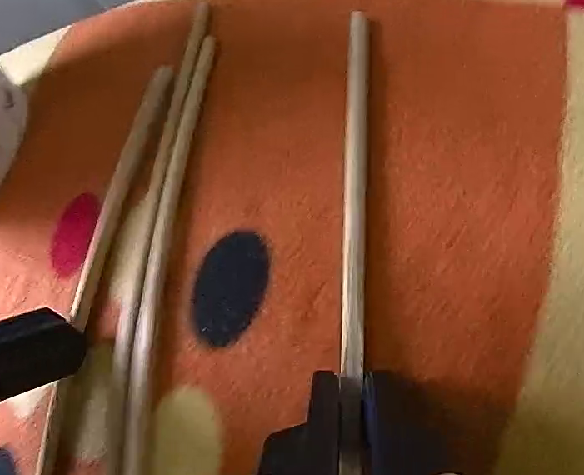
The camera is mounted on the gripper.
> Estimate, in the real 3D scene, the distance from the surface at column 85, row 52 to the separate chopstick at column 356, row 167.
(A) 4.1 inches
(B) 20.8 inches
(C) 12.1 inches
(D) 7.1 inches
(D) 7.1 inches
> What is the Euclidean distance between the surface at column 237, row 116 and the surface at column 299, row 175?
(A) 3.1 inches
(B) 0.7 inches
(C) 6.3 inches
(D) 1.5 inches
(D) 1.5 inches
> depth of the separate chopstick at column 356, row 167
(A) 5.8 inches
(B) 1.3 inches
(C) 2.7 inches
(D) 12.5 inches
(A) 5.8 inches
> what is distance between the surface at column 253, row 377 and the surface at column 539, row 121
(A) 4.3 inches
(B) 8.9 inches
(A) 4.3 inches
> From the camera's point of view, is the surface at column 85, row 52 more than 20 inches away?
(A) No
(B) Yes
(A) No
> Say the depth of the surface at column 373, row 410.
(A) 4.1 inches
(B) 7.8 inches
(C) 14.7 inches
(A) 4.1 inches
> distance from camera to the surface at column 539, row 121?
(A) 10.7 inches
(B) 5.2 inches
(C) 2.5 inches
(D) 1.2 inches
(B) 5.2 inches
> Please report the distance between the lens and the surface at column 14, row 112.
(A) 84.6 inches
(B) 40.5 inches
(C) 19.4 inches
(D) 9.3 inches
(D) 9.3 inches
